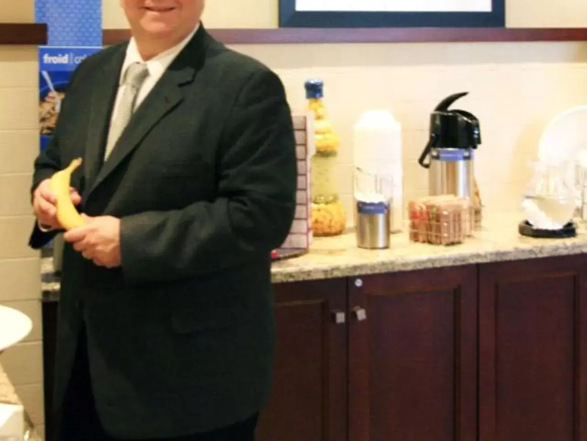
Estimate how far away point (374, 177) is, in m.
3.387
